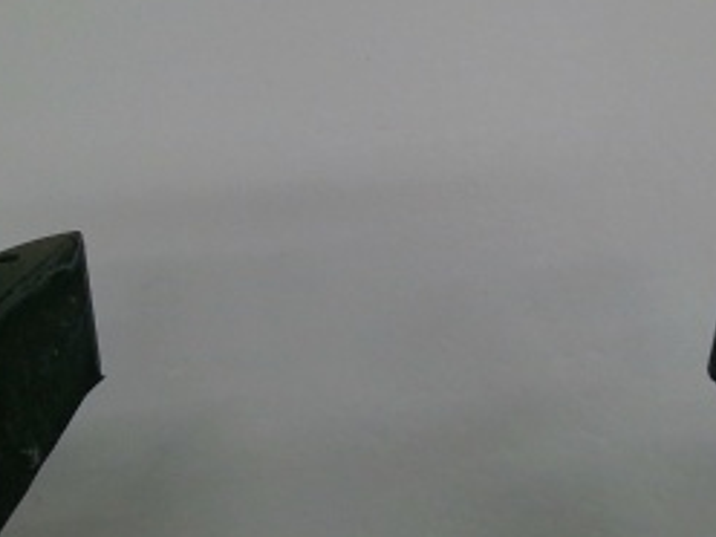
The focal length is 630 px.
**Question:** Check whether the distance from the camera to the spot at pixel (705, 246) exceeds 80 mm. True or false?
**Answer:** true

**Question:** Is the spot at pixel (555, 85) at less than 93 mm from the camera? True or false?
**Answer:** false

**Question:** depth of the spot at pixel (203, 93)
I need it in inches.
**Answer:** ~8.2 in

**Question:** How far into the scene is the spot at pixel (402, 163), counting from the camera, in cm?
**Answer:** ~19.8 cm

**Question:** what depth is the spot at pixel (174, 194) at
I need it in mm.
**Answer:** ~185 mm

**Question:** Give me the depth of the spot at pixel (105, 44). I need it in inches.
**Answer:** ~8.5 in

